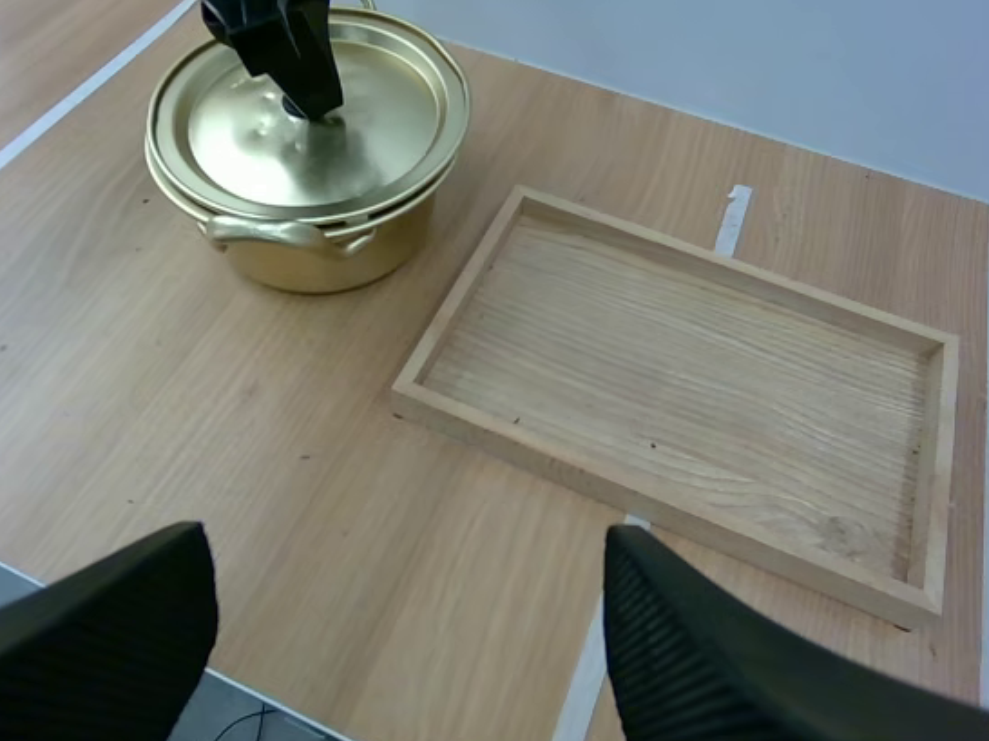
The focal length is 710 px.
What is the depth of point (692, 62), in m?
0.47
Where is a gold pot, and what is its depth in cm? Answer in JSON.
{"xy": [312, 238], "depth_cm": 31.2}
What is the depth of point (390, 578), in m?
0.31
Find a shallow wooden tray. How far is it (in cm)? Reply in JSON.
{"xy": [692, 386], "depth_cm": 36.7}
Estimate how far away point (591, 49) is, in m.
0.50
